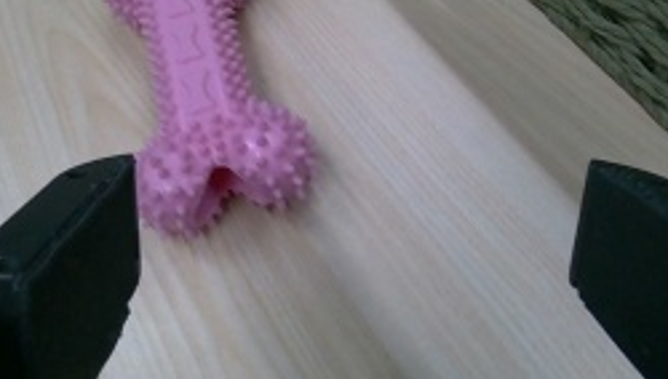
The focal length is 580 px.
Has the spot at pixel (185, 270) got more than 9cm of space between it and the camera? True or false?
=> true
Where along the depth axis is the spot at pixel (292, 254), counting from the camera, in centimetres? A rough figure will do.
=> 18
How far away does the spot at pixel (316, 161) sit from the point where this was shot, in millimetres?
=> 195
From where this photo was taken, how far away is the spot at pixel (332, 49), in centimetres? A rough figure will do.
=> 21
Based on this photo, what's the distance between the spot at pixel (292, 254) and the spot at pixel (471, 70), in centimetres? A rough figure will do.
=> 9
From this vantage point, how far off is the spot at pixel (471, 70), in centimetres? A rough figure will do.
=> 21
